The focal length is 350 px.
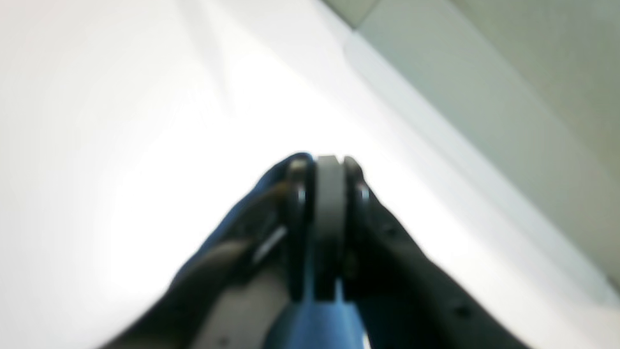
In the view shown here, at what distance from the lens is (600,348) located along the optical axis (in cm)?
46.5

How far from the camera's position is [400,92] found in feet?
1.452

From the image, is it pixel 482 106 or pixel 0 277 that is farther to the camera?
pixel 482 106

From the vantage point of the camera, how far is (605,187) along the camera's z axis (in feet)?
1.388

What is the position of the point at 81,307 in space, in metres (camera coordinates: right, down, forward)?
(-0.146, 0.085, 0.218)

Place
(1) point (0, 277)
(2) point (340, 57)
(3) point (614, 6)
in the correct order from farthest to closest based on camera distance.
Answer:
(2) point (340, 57), (3) point (614, 6), (1) point (0, 277)

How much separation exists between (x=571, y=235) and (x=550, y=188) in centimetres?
9.9

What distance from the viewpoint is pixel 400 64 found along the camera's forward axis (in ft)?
1.391

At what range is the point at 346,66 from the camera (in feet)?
1.444

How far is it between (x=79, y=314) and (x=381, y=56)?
0.388 metres

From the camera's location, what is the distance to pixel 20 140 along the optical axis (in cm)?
24.5

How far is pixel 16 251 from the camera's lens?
216mm

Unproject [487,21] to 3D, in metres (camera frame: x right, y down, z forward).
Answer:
(0.181, -0.155, 0.358)

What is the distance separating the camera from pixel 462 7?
36.0cm

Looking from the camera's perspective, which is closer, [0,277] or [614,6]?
[0,277]

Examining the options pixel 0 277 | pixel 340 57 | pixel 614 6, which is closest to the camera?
pixel 0 277

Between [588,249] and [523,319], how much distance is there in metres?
0.183

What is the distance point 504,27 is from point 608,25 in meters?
0.087

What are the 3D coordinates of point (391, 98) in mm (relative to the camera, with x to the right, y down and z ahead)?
(105, -96, 448)

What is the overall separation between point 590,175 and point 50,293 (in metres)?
0.555

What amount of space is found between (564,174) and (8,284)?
55.7 centimetres

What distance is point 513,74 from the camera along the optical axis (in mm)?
380
